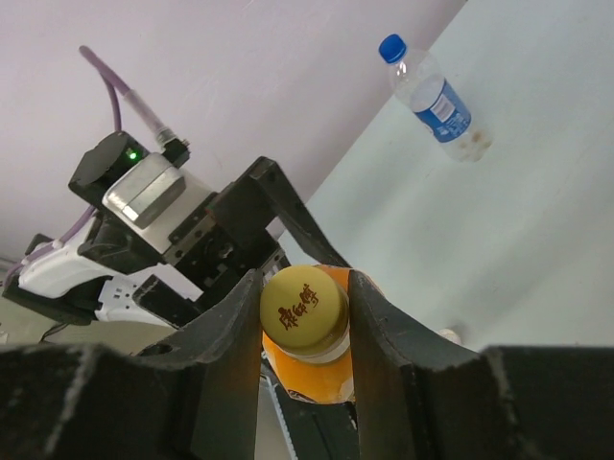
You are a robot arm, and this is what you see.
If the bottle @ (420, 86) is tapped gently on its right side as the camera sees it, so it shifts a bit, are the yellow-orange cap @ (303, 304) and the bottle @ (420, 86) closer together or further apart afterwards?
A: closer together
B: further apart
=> A
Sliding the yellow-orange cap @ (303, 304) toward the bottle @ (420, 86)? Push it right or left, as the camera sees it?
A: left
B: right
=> B
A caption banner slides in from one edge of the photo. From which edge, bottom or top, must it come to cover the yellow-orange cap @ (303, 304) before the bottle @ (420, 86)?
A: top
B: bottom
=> B
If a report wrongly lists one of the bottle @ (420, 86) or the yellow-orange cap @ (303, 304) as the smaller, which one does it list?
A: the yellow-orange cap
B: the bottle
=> B
